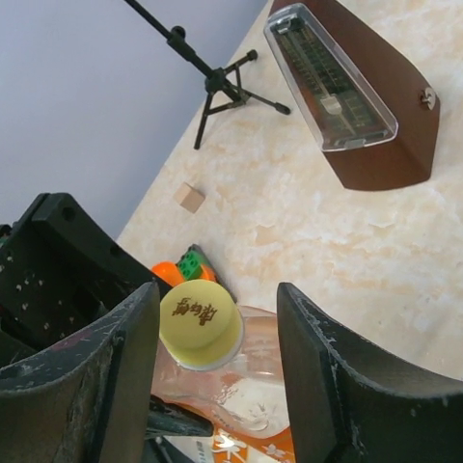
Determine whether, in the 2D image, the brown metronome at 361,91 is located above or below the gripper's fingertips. above
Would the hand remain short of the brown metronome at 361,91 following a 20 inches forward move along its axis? no
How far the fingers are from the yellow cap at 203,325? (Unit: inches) 0.5
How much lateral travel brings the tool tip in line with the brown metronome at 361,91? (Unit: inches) right by 4.4
